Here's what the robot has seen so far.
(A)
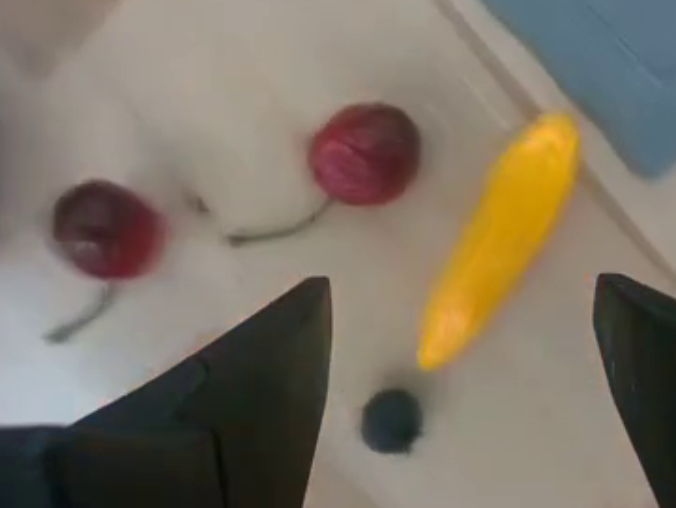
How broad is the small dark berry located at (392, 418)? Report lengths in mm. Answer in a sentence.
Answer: From the image, the width of the small dark berry located at (392, 418) is estimated at 15 mm.
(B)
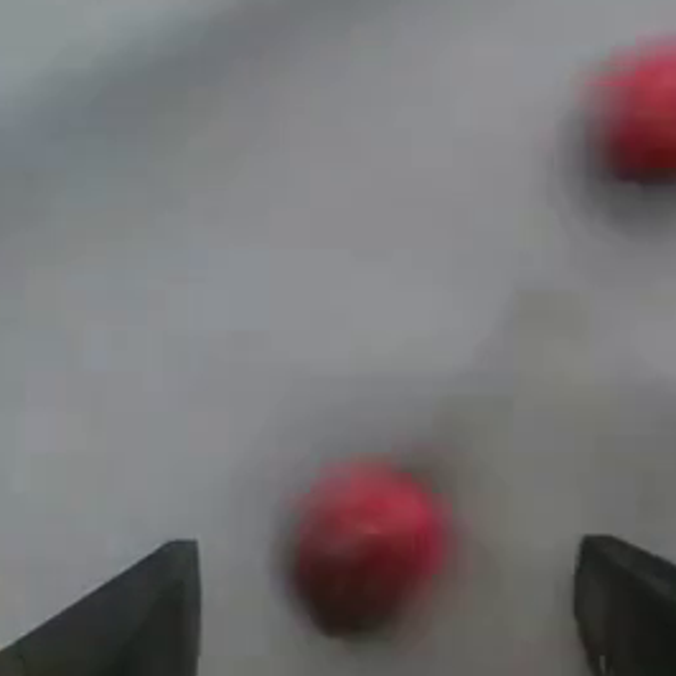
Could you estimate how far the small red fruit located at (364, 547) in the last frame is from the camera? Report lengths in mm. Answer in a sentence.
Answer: In camera coordinates, the small red fruit located at (364, 547) in the last frame has a depth of 111 mm.
